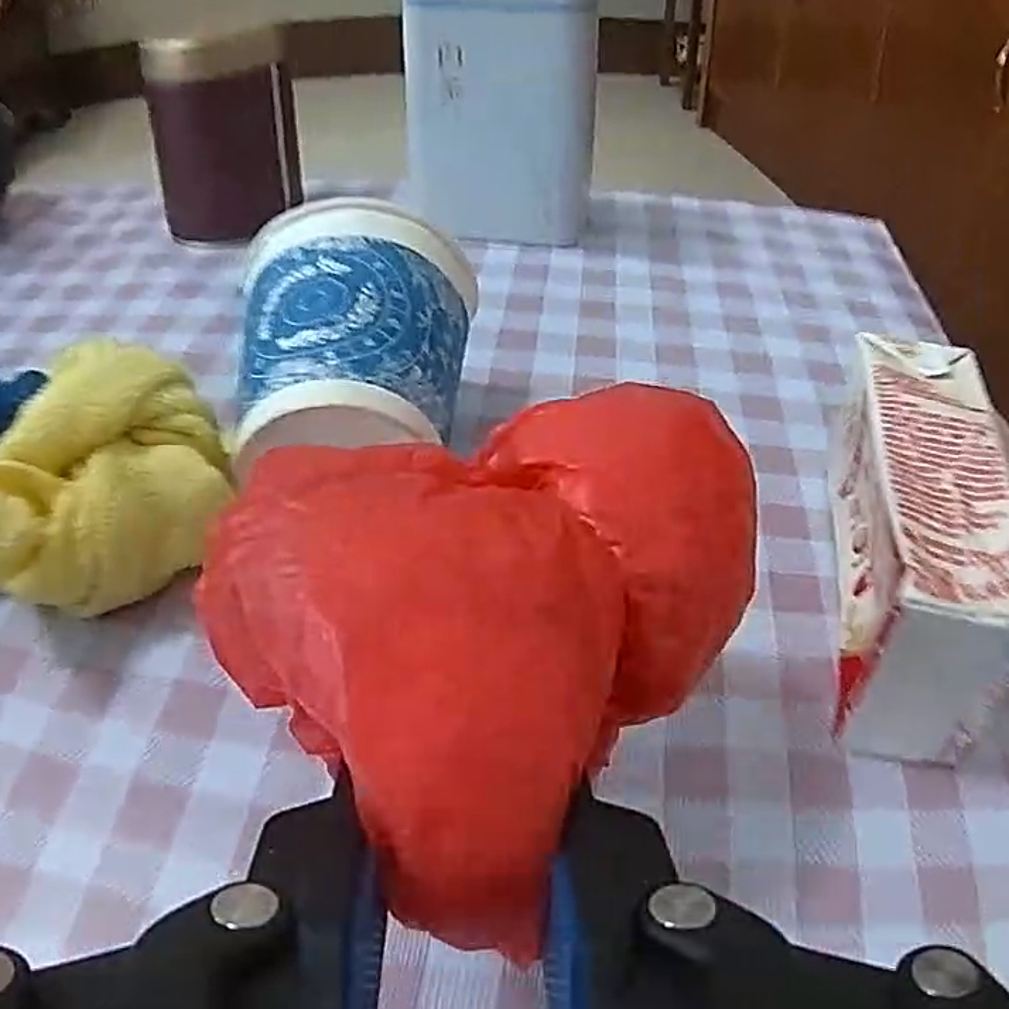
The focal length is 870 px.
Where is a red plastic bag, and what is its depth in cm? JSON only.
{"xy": [455, 628], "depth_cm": 10.4}
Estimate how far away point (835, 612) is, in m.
0.213
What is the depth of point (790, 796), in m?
0.174
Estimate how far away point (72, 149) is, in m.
1.953
